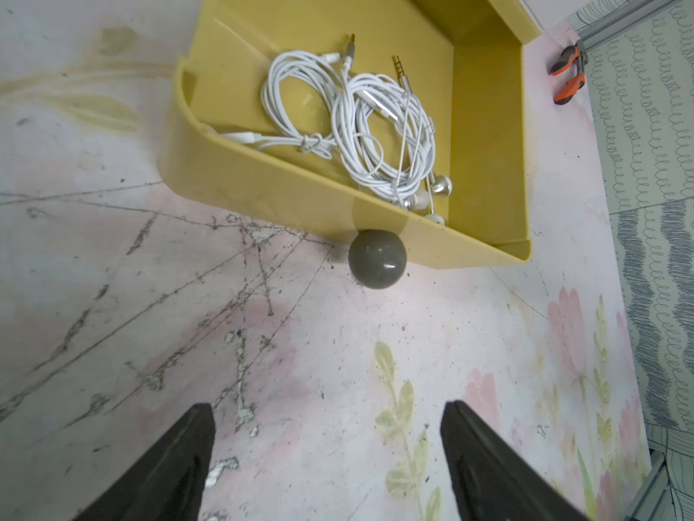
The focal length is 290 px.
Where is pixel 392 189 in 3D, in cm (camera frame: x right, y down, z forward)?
(2.6, -4.0, 17.6)

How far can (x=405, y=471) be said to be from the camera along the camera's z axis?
18.2 cm

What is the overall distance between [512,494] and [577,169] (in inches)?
21.17

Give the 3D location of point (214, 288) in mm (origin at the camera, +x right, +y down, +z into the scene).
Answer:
(-59, 12, 126)

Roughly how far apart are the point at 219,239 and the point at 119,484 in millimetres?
88

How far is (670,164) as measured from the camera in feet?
1.771

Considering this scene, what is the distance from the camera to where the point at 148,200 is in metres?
0.114

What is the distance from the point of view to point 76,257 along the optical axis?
0.323ft

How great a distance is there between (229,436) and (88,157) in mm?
118

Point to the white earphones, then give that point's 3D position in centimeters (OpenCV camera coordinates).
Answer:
(368, 122), at (1.3, -8.5, 19.2)

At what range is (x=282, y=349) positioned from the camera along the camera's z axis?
0.142 m

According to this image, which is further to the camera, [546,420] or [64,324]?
[546,420]

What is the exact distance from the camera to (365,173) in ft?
0.535

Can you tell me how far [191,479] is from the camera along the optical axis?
8.1cm

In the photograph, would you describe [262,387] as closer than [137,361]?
No

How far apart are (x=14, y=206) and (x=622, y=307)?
0.707 meters

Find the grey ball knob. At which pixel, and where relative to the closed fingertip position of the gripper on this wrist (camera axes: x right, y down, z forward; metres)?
(376, 258), offset (0.020, -0.050, 0.041)

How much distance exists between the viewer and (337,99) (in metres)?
0.168

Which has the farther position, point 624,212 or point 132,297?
point 624,212
